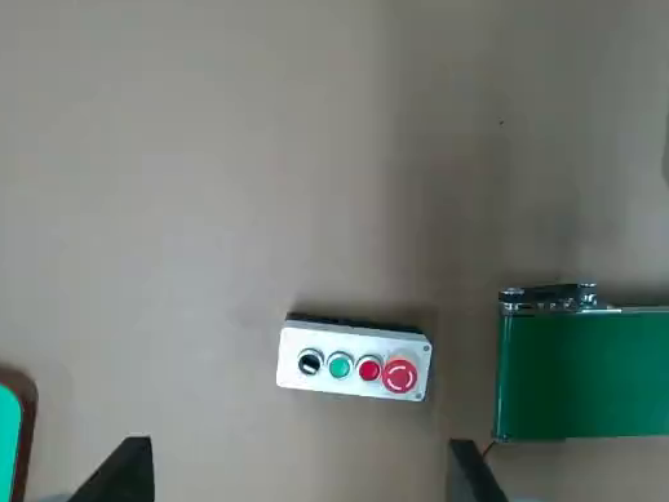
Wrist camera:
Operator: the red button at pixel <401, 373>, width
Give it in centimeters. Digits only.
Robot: 3.8
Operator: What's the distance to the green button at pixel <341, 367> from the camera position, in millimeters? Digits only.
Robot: 553
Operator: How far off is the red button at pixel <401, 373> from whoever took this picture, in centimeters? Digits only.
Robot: 54.7
